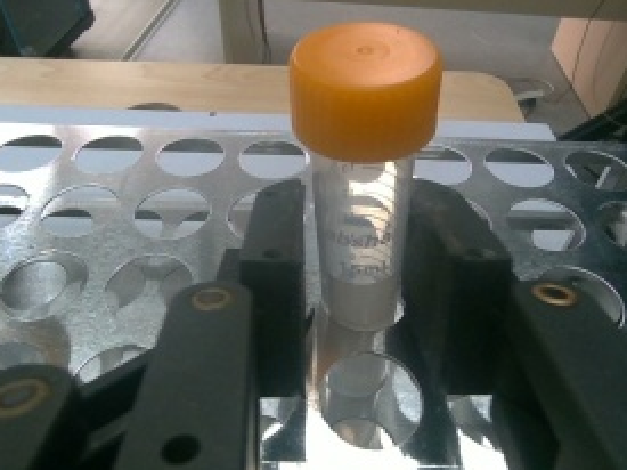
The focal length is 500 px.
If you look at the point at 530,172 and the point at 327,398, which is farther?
the point at 530,172

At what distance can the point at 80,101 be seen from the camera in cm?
33.7

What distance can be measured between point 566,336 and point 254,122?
0.800 feet

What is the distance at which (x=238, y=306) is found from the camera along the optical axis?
0.068 m

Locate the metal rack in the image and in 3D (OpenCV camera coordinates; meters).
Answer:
(119, 229), at (-0.043, -0.001, 0.111)

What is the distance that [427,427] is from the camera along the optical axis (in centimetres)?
8.0

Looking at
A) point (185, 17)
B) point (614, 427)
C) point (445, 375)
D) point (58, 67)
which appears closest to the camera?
point (614, 427)

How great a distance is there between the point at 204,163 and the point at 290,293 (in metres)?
0.076

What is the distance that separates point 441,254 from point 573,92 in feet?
6.387

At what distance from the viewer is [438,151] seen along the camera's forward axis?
0.467 ft

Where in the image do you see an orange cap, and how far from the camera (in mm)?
(365, 99), 57 mm

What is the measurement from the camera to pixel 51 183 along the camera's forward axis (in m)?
0.123

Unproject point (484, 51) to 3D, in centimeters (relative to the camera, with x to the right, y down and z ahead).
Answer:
(66.1, -71.1, 189.3)

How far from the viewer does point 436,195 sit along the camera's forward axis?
0.297 feet

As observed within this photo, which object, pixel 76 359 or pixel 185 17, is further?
pixel 185 17

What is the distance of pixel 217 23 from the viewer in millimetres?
2050

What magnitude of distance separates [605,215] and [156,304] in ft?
0.376

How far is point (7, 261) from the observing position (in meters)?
0.112

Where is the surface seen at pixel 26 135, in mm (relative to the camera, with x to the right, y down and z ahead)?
(-83, -29, 144)
